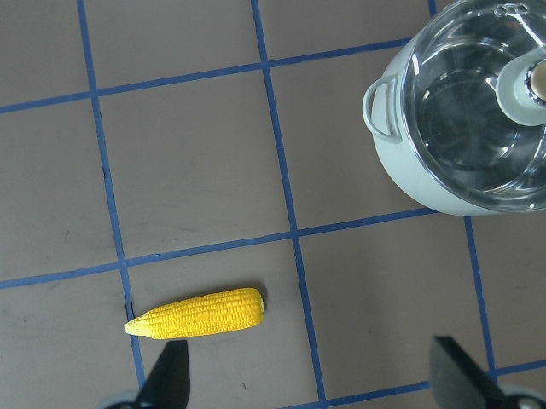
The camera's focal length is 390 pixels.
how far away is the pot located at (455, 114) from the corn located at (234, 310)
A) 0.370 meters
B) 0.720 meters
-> A
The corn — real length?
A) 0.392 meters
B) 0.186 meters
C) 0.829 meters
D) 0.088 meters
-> B
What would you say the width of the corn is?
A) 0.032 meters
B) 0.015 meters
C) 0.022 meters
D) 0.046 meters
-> D
